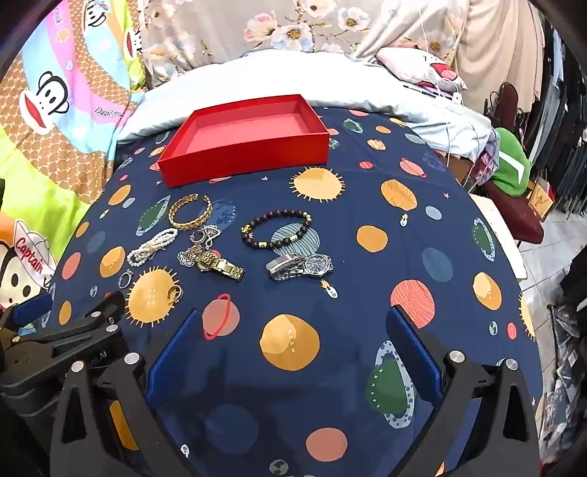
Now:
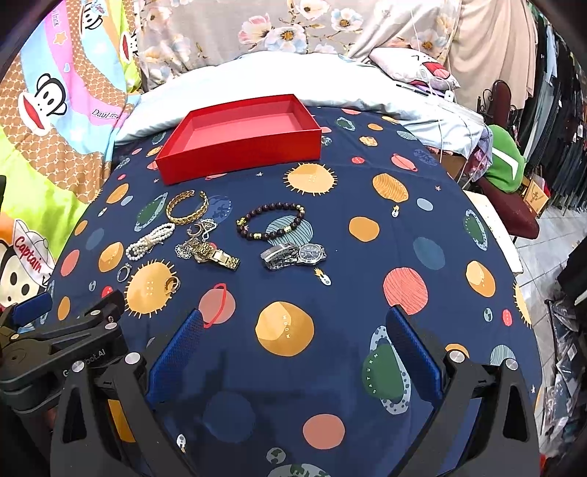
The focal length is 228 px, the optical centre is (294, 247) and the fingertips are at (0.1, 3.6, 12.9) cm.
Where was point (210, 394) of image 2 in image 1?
[212, 404]
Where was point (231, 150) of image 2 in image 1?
[235, 152]
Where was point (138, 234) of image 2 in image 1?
[140, 239]
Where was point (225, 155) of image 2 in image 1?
[230, 157]
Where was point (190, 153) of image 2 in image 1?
[193, 156]
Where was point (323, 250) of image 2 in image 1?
[329, 261]
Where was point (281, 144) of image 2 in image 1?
[287, 147]
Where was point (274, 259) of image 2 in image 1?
[280, 270]
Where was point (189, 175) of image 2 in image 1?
[192, 178]
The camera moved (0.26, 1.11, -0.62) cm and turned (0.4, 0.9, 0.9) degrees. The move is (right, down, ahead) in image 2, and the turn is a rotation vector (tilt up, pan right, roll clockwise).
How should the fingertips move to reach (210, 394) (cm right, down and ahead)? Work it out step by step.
In image 1: (212, 404)
Lens distortion: too large to triangulate
Depth by eye ≈ 14.0 cm
Right of the camera ≈ -6.5 cm
Down from the camera ≈ 11.4 cm
From the fingertips = (right, down, depth) − fingertips = (-6.5, 11.4, 14.0) − (0.1, 3.6, 12.9) = (-6.6, 7.8, 1.1) cm
Would closing now pinch that exact spot? no
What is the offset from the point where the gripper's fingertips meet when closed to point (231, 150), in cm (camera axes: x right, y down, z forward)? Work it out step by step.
In image 1: (235, 152)
Lens distortion: small
With the camera's turn undone = (235, 152) rotated by (-0.4, -0.9, -0.9) degrees = (230, 154)
Parallax in y = 154 − 150 = 4 px, too small to triangulate
Depth by eye ≈ 27.9 cm
Right of the camera ≈ -8.6 cm
Down from the camera ≈ -13.1 cm
From the fingertips = (right, down, depth) − fingertips = (-8.6, -13.1, 27.9) − (0.1, 3.6, 12.9) = (-8.7, -16.7, 15.0) cm
Would closing now pinch that exact spot? no
